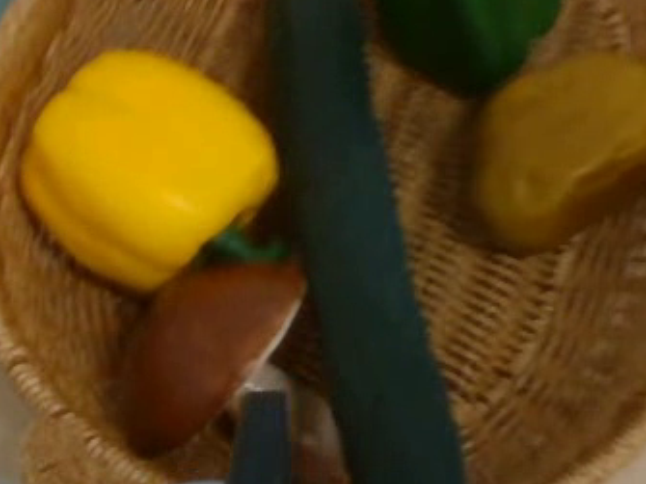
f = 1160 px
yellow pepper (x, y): (139, 162)
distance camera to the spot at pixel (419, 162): 47.5 cm
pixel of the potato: (573, 141)
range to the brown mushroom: 36.7 cm
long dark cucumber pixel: (365, 290)
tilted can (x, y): no tilted can in this image
